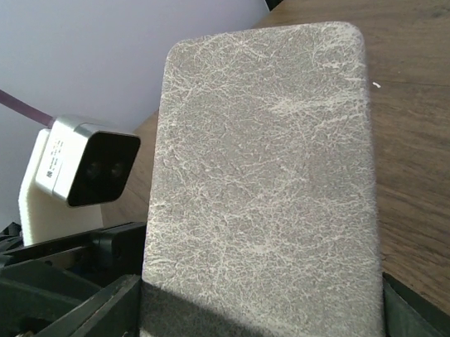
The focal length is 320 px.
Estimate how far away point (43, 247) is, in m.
0.160
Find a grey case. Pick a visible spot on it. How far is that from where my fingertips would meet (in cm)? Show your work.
Where the fingertips would meet: at (254, 293), depth ≈ 9.5 cm
Grey case: at (263, 272), depth ≈ 8.4 cm
Forward = object depth − fingertip depth = 8.4 − 9.5 = -1.1 cm
Right of the fingertips ≈ 0.2 cm
Down from the fingertips ≈ -0.9 cm
Total distance = √(forward² + right² + down²) = √((-1.1)² + 0.2² + (-0.9)²) = 1.4 cm
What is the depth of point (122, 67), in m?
0.612
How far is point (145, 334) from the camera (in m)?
0.086
